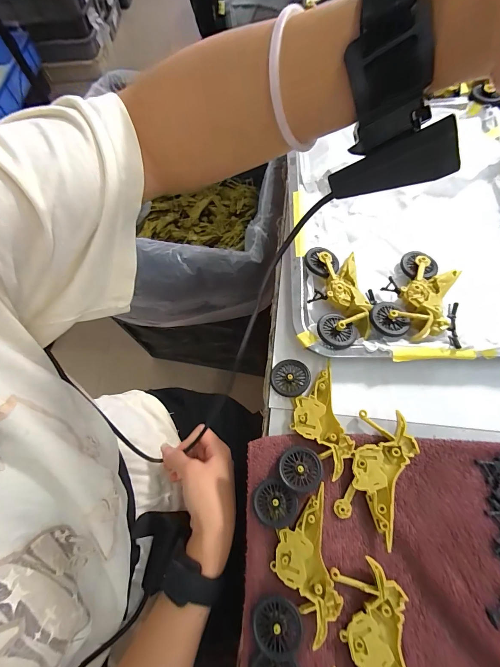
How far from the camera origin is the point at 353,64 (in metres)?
0.159

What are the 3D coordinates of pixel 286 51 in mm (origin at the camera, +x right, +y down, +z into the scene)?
(18, -142, 172)

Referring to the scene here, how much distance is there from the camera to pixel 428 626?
223 millimetres

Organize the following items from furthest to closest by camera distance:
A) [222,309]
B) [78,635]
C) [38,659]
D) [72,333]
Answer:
[72,333]
[222,309]
[78,635]
[38,659]

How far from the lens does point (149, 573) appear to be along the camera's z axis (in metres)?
0.302

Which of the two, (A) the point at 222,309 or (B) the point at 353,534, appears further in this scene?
(A) the point at 222,309

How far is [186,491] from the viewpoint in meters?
0.304

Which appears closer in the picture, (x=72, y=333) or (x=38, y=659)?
(x=38, y=659)

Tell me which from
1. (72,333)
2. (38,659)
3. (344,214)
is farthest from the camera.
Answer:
(72,333)

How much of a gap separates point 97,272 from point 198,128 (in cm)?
12.2

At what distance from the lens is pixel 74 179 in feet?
0.630

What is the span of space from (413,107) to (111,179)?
18.0cm

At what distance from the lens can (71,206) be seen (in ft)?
0.640

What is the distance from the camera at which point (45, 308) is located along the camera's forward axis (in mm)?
240

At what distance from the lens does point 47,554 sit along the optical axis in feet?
0.707

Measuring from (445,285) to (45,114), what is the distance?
13.84 inches

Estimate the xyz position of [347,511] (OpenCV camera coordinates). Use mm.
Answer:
(81, 151, 253)

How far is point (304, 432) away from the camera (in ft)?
0.911

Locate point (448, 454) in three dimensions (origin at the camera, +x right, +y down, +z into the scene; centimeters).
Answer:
(17.4, 10.9, 27.0)

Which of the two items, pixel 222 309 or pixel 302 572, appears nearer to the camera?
pixel 302 572

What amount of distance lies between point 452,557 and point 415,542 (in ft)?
0.108

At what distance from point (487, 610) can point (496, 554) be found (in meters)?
0.041

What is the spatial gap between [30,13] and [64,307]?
2.363 metres
